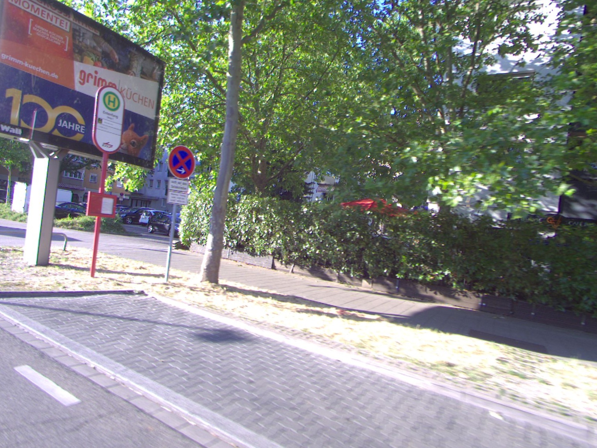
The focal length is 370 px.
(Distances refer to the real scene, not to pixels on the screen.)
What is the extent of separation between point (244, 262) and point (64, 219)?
12437 mm

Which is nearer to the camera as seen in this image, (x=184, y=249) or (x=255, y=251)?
(x=255, y=251)

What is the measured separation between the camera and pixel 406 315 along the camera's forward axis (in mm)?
7898

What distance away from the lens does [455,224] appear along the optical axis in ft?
31.1

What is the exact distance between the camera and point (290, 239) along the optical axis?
11.9 meters

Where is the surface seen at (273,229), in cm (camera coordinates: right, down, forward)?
(-83, 19, 1222)

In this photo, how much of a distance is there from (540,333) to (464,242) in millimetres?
2628

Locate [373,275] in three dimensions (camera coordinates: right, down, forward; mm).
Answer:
(2256, 1493, 10992)

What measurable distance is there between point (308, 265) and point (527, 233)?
619 cm

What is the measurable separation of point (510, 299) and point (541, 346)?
2781mm

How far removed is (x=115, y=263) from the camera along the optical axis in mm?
9437

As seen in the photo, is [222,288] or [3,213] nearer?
[222,288]

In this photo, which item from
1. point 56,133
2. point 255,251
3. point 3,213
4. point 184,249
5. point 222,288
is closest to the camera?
point 222,288

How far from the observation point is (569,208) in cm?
1444

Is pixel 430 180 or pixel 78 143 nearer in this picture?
pixel 430 180

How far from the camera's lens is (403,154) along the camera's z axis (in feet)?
20.6

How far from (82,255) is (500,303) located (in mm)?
11236

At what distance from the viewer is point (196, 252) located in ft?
47.8

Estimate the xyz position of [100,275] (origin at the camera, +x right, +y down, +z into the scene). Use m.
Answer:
(-3.89, 0.97, 7.20)

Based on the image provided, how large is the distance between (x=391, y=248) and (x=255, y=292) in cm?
456

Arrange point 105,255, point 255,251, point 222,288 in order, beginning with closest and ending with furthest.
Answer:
point 222,288 < point 105,255 < point 255,251

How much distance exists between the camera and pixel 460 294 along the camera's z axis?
32.3 feet

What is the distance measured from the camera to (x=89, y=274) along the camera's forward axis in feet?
23.8
